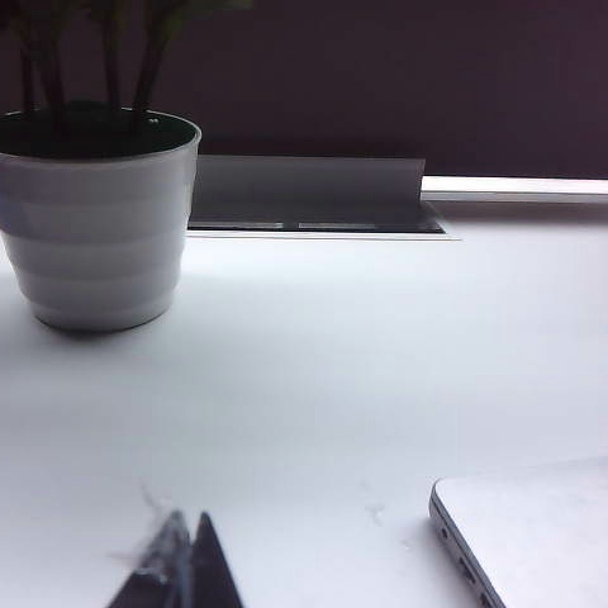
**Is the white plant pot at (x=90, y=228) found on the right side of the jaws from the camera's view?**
no

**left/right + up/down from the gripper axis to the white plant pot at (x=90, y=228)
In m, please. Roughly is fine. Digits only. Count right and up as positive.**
-0.09, -0.06

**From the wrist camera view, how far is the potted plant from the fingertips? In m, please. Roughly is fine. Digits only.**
0.30

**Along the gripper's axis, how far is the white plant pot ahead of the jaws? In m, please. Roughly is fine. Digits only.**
0.29

